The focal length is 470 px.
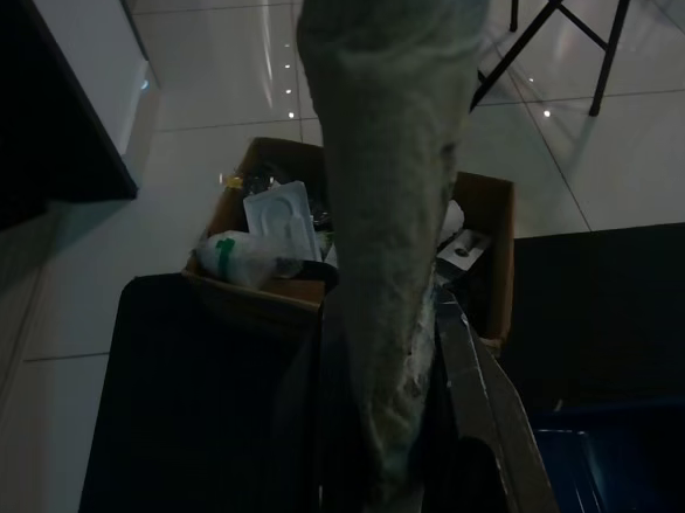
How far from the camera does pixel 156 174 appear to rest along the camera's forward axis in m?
0.924

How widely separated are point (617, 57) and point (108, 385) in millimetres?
1332

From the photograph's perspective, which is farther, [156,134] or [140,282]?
[156,134]

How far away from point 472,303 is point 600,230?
362 mm

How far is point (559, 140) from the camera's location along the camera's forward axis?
0.970 m

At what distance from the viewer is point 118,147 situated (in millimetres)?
843

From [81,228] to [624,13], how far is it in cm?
107.3

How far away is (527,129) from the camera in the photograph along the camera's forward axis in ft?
3.250

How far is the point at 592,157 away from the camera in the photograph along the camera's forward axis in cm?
94.4

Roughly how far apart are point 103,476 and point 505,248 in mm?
623

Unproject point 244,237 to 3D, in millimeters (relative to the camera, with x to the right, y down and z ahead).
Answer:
(-129, -25, 607)

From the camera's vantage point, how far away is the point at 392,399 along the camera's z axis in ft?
0.205

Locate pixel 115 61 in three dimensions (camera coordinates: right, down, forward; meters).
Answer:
(-0.432, -0.370, 0.867)

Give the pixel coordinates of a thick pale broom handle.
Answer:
(385, 260)

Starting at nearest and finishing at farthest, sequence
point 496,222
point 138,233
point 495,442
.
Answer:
point 495,442 < point 496,222 < point 138,233

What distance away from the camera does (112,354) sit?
0.720 m

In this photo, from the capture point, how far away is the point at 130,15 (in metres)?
0.949

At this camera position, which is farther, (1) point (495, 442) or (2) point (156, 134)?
(2) point (156, 134)
